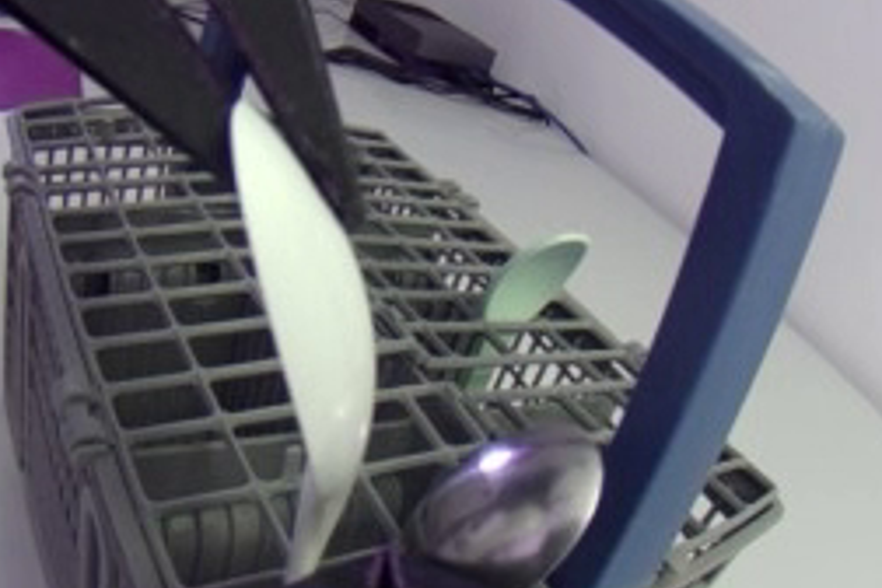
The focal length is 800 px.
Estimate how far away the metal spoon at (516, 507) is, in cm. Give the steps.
Actual size ≈ 2.0 cm
Edges: (469, 460), (566, 557)
Apparent size = √((566 - 469)² + (557 - 460)²) = 137 px
Distance = focal length × actual size / apparent size = 800 × 2.0 / 137 = 11.7 cm
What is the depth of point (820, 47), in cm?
60.2
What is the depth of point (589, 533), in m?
0.120
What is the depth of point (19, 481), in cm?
26.4
